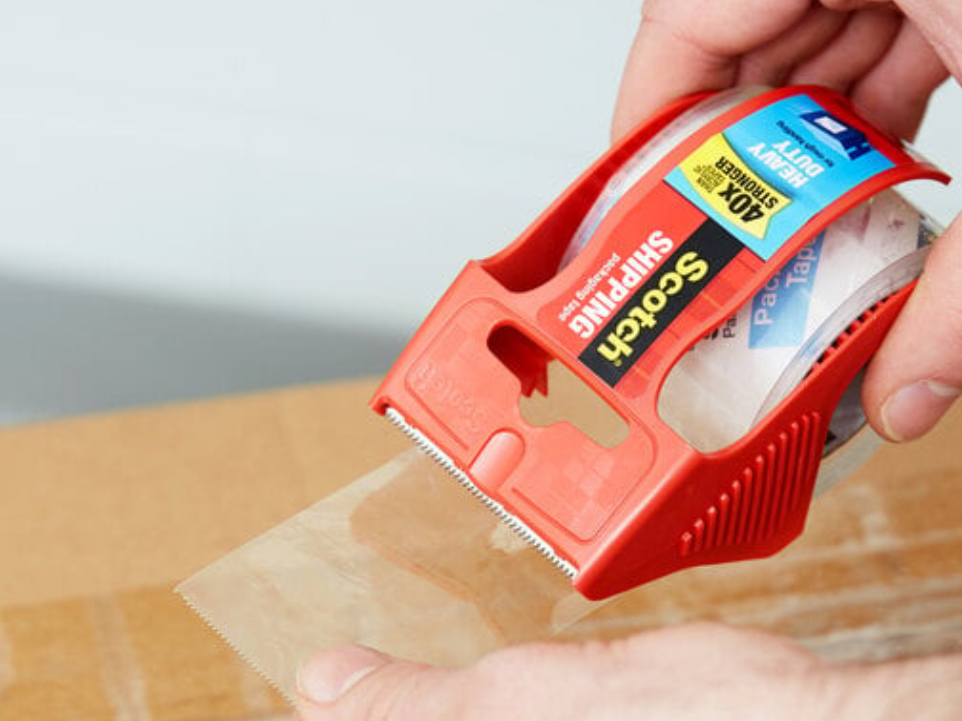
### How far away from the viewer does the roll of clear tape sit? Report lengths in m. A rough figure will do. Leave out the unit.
0.47

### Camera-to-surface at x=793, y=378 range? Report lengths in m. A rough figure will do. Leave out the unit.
0.47

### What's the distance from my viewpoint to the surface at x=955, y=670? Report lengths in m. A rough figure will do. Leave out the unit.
0.41

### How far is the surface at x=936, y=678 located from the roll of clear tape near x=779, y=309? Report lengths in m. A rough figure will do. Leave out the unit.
0.09

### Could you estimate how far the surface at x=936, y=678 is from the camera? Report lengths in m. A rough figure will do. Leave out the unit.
0.41

